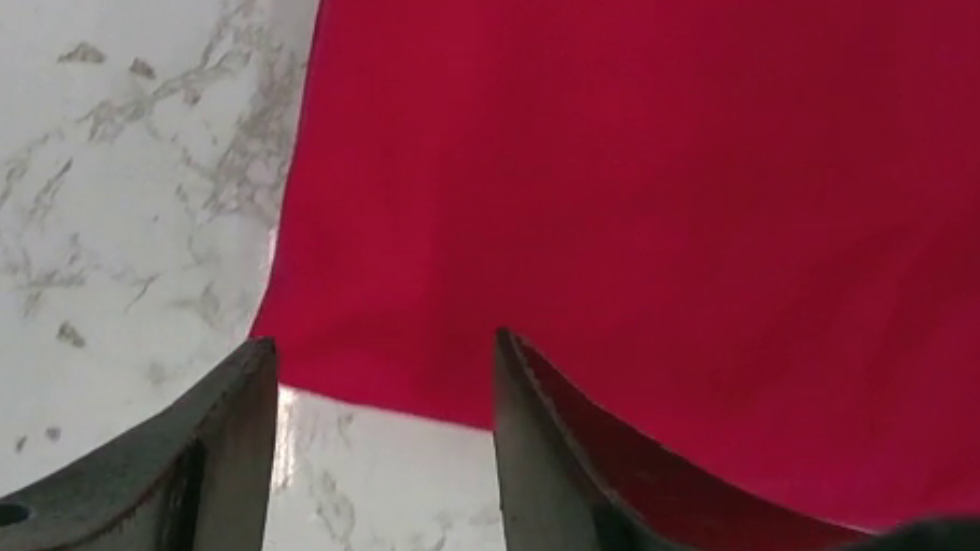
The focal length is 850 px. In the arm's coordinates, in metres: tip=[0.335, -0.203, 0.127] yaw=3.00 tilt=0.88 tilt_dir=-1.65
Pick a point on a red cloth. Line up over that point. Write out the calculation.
Red cloth: at (688, 97)
Where the gripper would land: (412, 316)
Offset right in the picture ≈ 0.081 m
Offset up in the picture ≈ 0.064 m
Picture right, in the arm's axes = (cos(yaw), sin(yaw)) = (cos(3.00), sin(3.00)) = (-0.990, 0.141)
Picture up, in the arm's axes = (-sin(yaw), cos(yaw)) = (-0.141, -0.990)
Move = offset right × picture right + offset up × picture up = 0.081 × (-0.990, 0.141) + 0.064 × (-0.141, -0.990) = (-0.089, -0.052) m
New position = tip + move = (0.335, -0.203) + (-0.089, -0.052) = (0.246, -0.255) m
Length of the move = √((-0.089)² + (-0.052)²) = 0.103 m
Lined up before moving (within 0.02 m)? 0.103 ≥ 0.02, so no
